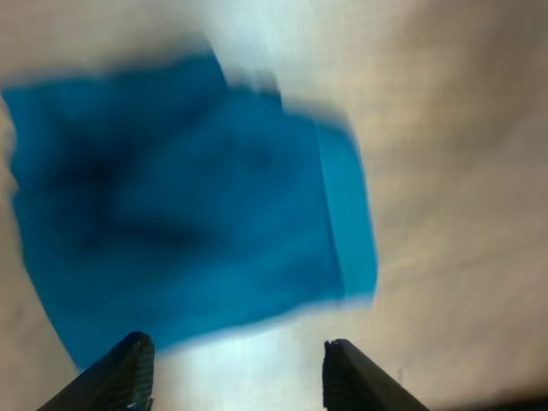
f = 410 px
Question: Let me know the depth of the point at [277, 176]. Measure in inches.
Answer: Close to 13.0 inches.

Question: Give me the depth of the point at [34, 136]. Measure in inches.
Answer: 11.2 inches.

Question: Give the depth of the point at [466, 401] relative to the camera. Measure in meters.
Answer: Its depth is about 0.458 meters.

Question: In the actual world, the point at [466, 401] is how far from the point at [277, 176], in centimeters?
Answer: Looks like 34.4 centimeters.

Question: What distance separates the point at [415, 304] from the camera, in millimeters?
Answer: That's 401 millimeters.

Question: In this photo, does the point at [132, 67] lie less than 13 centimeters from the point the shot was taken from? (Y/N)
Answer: N

